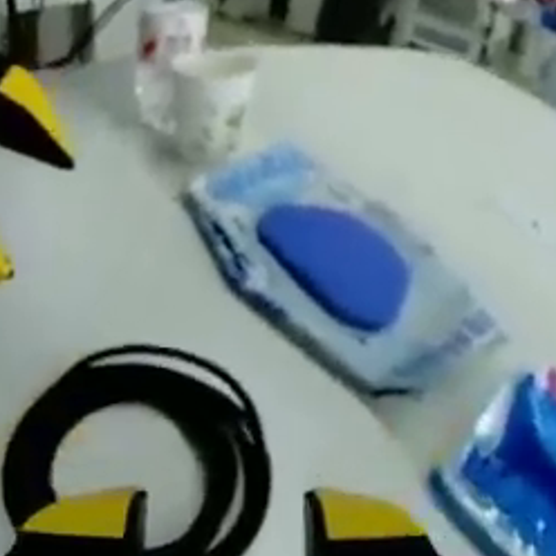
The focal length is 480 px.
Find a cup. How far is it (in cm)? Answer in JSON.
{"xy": [211, 95], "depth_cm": 32.4}
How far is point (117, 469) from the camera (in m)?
0.184
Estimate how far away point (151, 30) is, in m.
0.360
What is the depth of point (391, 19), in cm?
308.0
